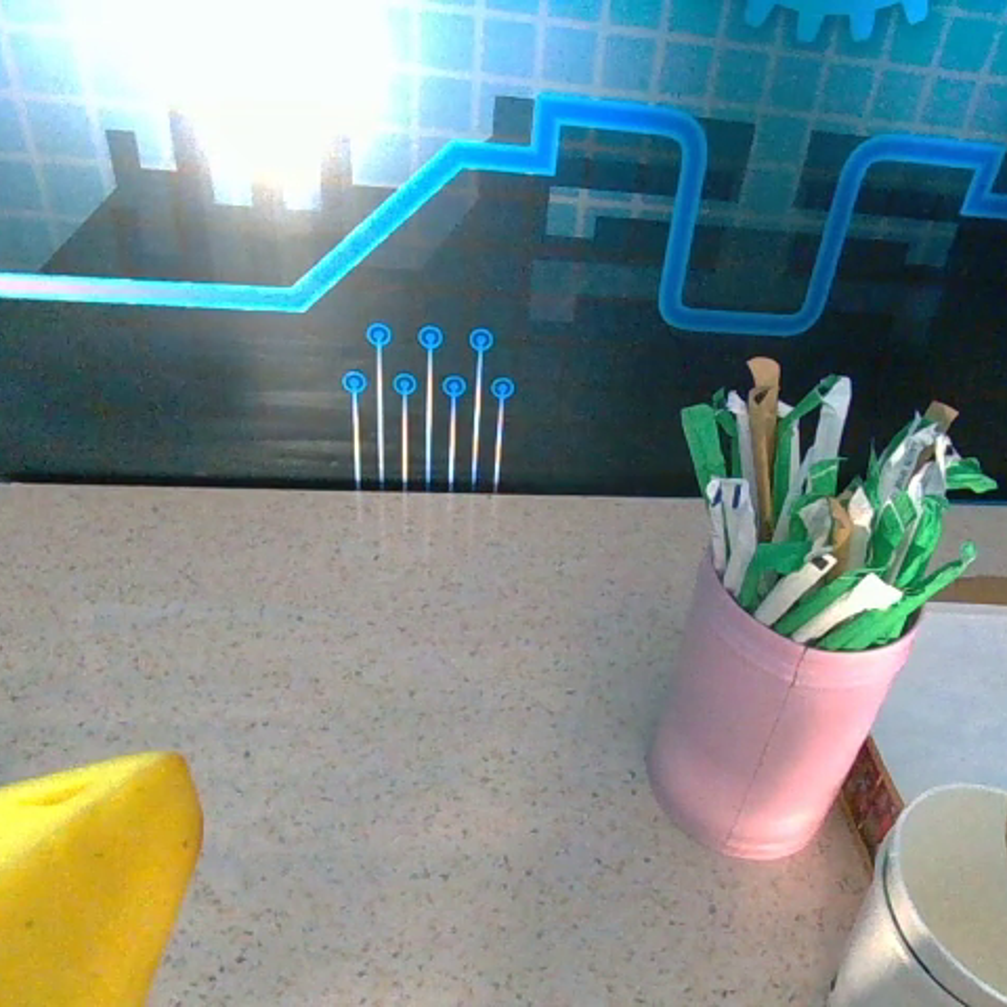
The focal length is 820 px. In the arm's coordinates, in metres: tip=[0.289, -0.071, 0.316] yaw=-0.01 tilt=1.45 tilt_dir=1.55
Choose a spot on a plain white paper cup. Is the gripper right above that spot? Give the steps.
Plain white paper cup: pixel (951, 909)
Spot straight below the gripper: below the image
Offset right in the image: about 0.188 m
Offset up in the image: about 0.137 m
Image right, in the arm's axes = (cos(yaw), sin(yaw)) = (cos(-0.01), sin(-0.01)) = (1.000, -0.010)
Image up, in the arm's axes = (-sin(yaw), cos(yaw)) = (0.010, 1.000)
Move = offset right * image right + offset up * image up = 0.188 * (1.000, -0.010) + 0.137 * (0.010, 1.000) = (0.189, 0.135) m
Goal = tip + move = (0.289, -0.071) + (0.189, 0.135) = (0.478, 0.064) m
Distance to move = sqrt(0.189^2 + 0.135^2) = 0.232 m
Lined up (within 0.02 m)? 0.232 >= 0.02, so no
